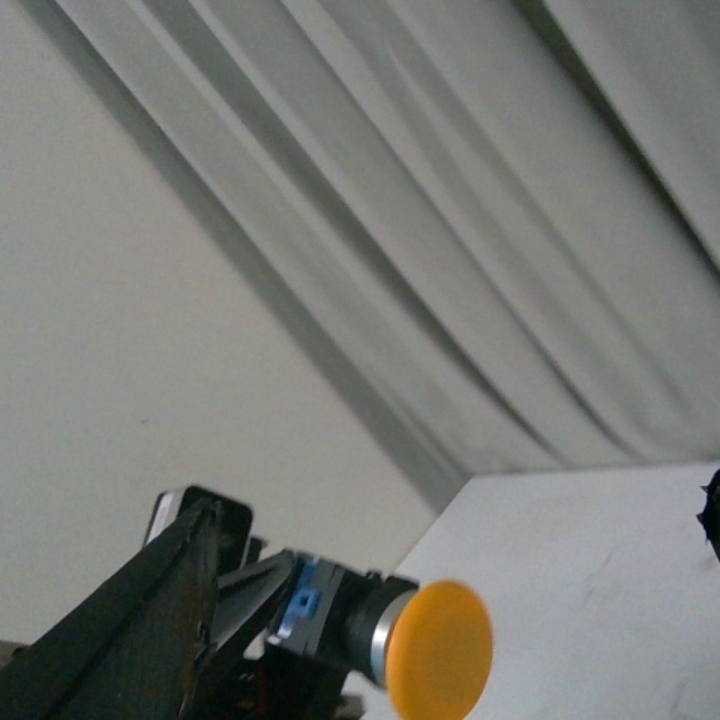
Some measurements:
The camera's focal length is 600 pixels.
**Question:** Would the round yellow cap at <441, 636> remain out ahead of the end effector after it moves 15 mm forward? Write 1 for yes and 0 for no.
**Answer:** 1

